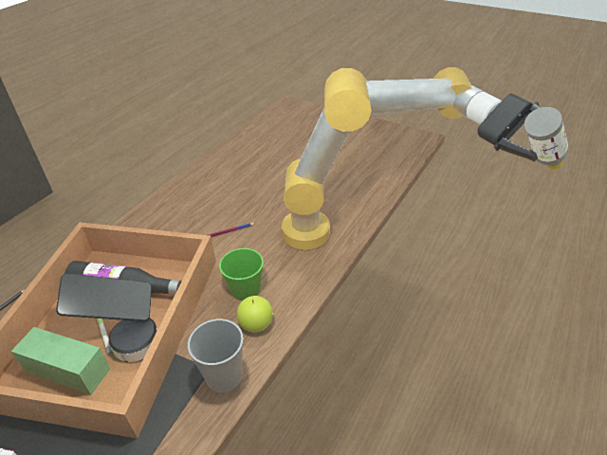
Let me know the depth of the bottle at 547,136.
Answer:
88.3 cm
Let me know the depth of the phone at 103,298.
Answer:
87.7 cm
Let me know the depth of the spot at 163,352.
Answer:
84.4 cm
